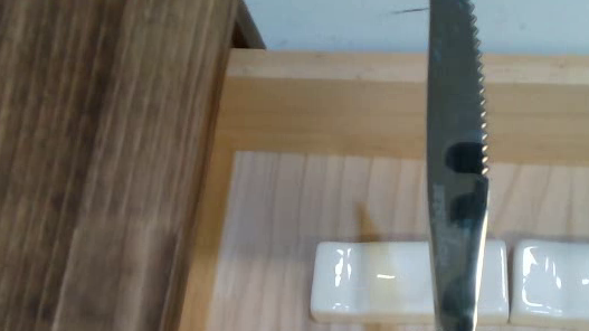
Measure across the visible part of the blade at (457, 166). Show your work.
Real span ≈ 1.3 cm
Edge pixels: (427, 166), (486, 166)
Span in the image = 486 − 427 = 59 px
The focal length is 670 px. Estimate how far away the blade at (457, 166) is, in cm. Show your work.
Depth = focal length × real span ÷ span in the image = 670 × 1.3 ÷ 59 = 14.8 cm
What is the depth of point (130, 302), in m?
0.29
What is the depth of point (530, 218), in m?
0.38
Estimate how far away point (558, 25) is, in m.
0.43
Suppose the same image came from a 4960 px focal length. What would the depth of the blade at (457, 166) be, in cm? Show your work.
Depth = focal length × real span ÷ span in the image = 4960 × 1.3 ÷ 59 = 109.3 cm
